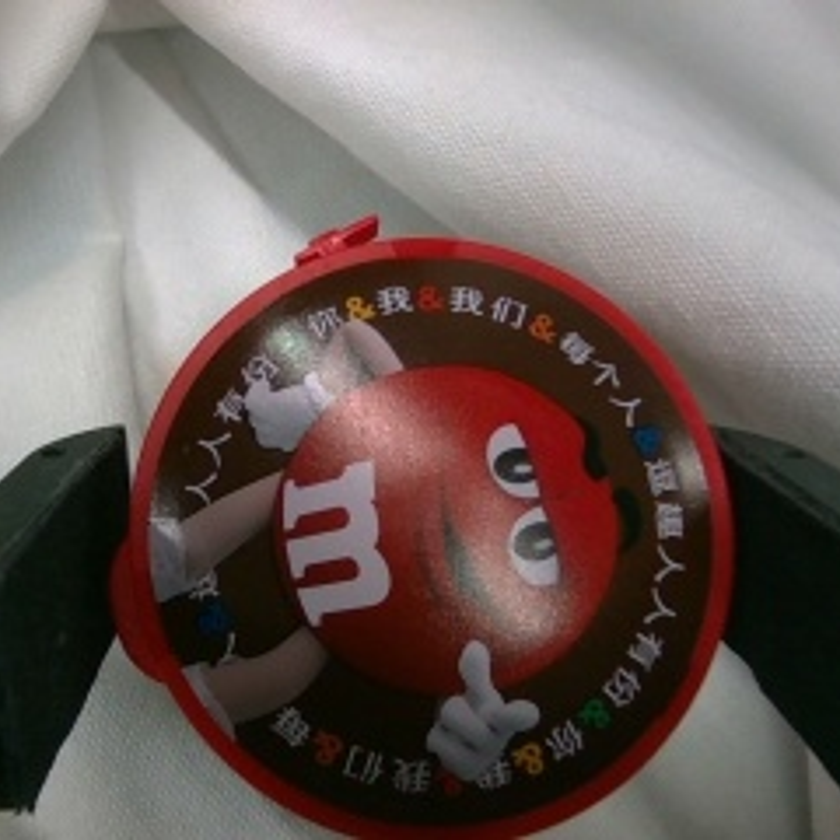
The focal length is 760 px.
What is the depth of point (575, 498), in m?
0.078
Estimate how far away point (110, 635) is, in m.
0.082
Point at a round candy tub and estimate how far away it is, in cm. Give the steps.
Location: (428, 579)
Edges: (216, 326), (646, 757)
Apparent size = √((646 − 216)² + (757 − 326)²) = 609 px
Actual size ≈ 6.3 cm
Depth = focal length × actual size / apparent size = 760 × 6.3 / 609 = 7.9 cm
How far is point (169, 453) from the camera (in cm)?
8.0
